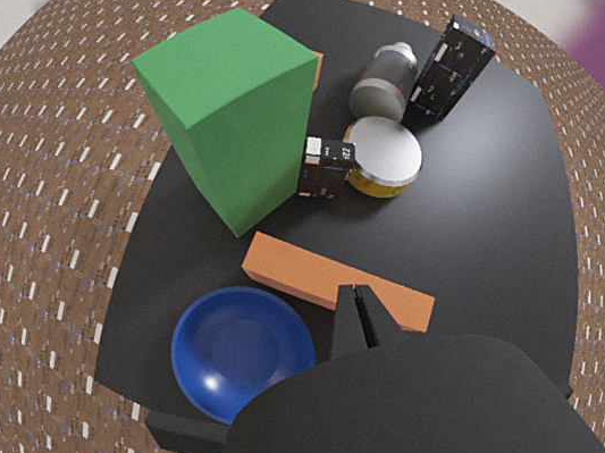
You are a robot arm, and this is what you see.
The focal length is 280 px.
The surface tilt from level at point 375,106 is 90 degrees.
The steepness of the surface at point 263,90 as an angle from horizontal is 89 degrees.
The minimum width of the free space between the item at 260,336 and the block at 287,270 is 0.7 cm.
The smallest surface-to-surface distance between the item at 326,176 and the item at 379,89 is 8.9 cm.
